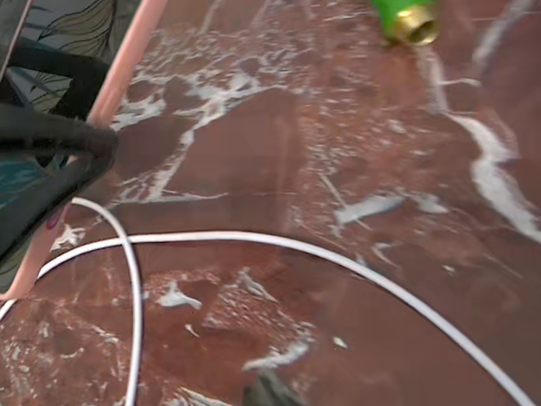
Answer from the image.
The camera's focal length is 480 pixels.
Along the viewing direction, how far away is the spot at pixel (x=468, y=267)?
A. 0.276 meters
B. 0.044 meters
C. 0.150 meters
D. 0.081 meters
A
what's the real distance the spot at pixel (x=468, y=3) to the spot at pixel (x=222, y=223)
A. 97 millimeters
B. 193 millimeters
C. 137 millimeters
B
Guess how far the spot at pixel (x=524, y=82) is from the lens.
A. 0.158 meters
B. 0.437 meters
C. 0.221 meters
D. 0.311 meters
D
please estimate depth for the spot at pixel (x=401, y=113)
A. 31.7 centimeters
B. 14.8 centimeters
A
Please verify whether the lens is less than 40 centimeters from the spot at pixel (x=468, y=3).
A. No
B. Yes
B
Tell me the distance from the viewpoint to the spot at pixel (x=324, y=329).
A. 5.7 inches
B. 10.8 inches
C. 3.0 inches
B
